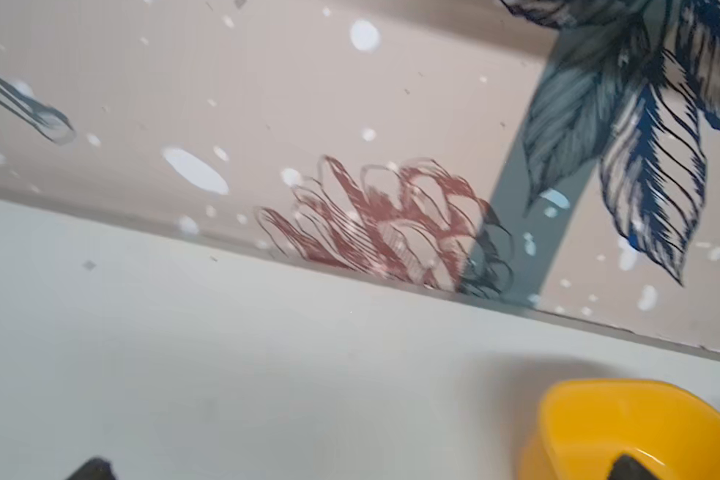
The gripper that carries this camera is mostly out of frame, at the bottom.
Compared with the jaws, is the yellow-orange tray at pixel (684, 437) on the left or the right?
right
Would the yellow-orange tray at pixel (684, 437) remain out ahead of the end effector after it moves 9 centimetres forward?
yes
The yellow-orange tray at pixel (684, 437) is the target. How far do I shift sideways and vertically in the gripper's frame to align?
right 24.0 centimetres, down 22.1 centimetres
